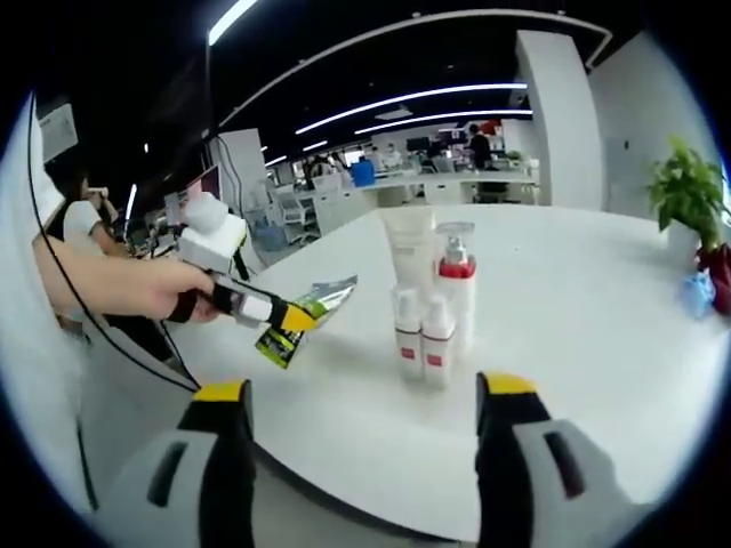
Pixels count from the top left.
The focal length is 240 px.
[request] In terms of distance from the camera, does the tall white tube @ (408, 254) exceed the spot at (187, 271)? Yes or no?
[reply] yes
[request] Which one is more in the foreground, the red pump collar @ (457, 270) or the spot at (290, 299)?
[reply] the red pump collar @ (457, 270)
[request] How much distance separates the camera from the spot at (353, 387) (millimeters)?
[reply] about 268 millimeters
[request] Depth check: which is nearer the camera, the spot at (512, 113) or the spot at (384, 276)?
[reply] the spot at (384, 276)
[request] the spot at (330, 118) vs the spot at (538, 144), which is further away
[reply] the spot at (330, 118)
